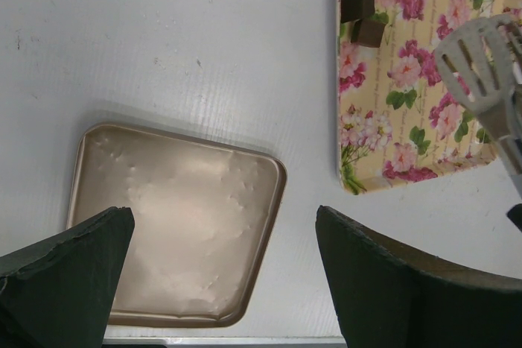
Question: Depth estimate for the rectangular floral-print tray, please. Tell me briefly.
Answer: Roughly 343 millimeters from the viewpoint.

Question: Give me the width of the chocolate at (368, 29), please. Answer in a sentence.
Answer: That'd be about 26 millimeters.

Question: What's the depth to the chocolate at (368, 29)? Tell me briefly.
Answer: About 275 millimeters from the camera.

